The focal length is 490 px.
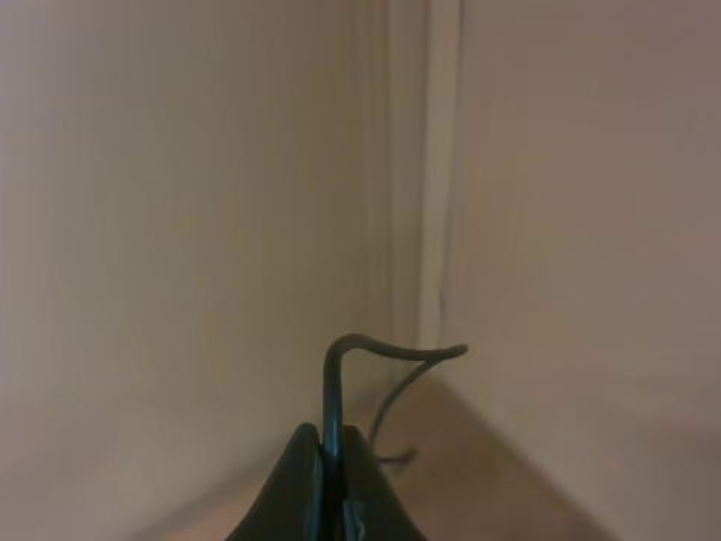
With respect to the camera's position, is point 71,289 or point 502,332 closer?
point 71,289

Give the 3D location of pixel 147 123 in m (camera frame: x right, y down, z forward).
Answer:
(-0.118, -0.081, 0.262)

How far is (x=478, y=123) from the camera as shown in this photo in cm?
36.0

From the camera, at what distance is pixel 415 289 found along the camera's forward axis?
48.4 cm

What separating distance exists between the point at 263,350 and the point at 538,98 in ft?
0.91

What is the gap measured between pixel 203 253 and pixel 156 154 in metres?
0.08

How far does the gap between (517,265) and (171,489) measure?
35.5cm

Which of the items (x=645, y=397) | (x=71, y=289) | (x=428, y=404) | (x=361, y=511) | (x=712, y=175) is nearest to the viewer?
(x=361, y=511)

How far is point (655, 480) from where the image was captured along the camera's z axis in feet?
1.18

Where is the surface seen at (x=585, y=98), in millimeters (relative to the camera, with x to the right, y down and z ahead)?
(131, -101, 292)

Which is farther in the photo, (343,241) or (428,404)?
(428,404)

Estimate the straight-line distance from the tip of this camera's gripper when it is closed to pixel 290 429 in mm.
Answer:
413

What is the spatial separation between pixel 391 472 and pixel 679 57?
390 millimetres

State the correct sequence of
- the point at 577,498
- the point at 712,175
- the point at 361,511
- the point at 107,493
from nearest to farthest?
1. the point at 361,511
2. the point at 712,175
3. the point at 107,493
4. the point at 577,498

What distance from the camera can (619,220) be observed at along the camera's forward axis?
30.5 cm

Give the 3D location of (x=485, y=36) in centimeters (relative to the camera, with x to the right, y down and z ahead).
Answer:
(8.3, -15.5, 32.7)

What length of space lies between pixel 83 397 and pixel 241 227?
0.16 metres

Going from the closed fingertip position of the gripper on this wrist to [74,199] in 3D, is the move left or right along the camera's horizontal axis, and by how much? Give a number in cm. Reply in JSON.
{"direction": "left", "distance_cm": 15.2}

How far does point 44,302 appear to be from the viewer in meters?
0.28

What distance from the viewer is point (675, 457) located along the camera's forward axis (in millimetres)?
339

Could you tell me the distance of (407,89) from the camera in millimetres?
360

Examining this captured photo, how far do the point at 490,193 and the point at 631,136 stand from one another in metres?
0.11

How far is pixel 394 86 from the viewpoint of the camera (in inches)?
13.86

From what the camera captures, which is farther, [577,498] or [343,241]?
[577,498]

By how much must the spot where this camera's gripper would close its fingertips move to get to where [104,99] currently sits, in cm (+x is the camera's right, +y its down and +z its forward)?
(-12.6, -12.3, 14.8)

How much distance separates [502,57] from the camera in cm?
32.4

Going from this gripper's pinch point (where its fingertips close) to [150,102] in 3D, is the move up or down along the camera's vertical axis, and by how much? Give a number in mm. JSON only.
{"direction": "up", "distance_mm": 126}
